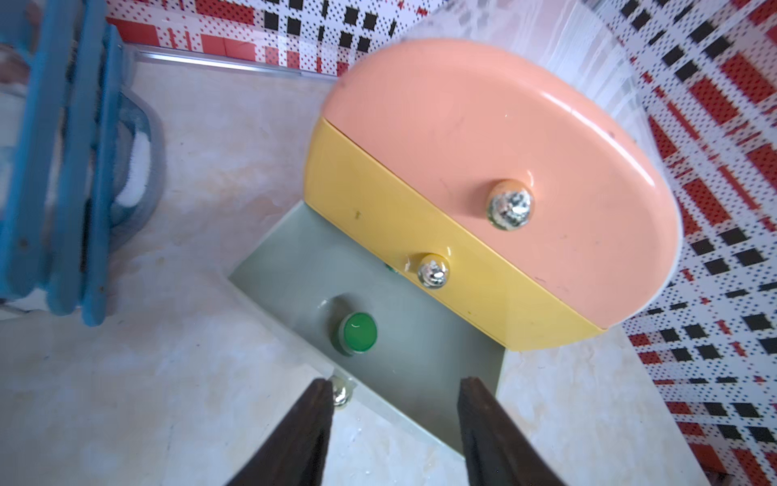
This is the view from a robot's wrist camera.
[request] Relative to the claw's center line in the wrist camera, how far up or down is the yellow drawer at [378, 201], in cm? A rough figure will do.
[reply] 3 centimeters up
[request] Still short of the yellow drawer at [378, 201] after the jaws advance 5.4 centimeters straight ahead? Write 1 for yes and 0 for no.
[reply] 1
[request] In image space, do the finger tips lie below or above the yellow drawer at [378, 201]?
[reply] below
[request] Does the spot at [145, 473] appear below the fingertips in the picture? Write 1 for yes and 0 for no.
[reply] 1
